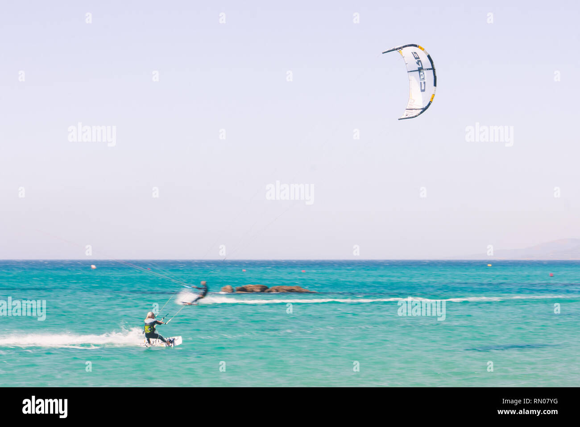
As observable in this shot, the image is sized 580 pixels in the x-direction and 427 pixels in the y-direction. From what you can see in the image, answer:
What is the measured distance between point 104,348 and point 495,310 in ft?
104

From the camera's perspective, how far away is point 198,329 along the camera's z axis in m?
32.0

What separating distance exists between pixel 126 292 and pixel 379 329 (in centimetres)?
4108

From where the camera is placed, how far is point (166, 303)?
53219 millimetres

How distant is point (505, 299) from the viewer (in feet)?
182

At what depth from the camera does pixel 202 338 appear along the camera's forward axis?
28.6 metres

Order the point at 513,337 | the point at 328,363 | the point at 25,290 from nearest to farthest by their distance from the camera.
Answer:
the point at 328,363 < the point at 513,337 < the point at 25,290

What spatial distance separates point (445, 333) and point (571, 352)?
7048mm

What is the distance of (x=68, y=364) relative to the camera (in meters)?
21.6

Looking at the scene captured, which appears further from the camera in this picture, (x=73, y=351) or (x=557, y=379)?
(x=73, y=351)

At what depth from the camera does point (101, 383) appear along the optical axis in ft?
62.3

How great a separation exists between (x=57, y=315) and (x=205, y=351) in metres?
19.5

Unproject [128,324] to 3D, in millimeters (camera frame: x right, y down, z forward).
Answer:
(-10343, 7081, 35062)

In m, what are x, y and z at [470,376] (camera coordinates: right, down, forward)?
(6.68, 6.03, 20.28)

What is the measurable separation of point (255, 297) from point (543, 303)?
27.3 m

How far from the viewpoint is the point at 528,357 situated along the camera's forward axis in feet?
78.6

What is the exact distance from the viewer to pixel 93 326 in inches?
1321

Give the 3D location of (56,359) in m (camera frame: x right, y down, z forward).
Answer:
(-9.60, 6.02, 22.52)
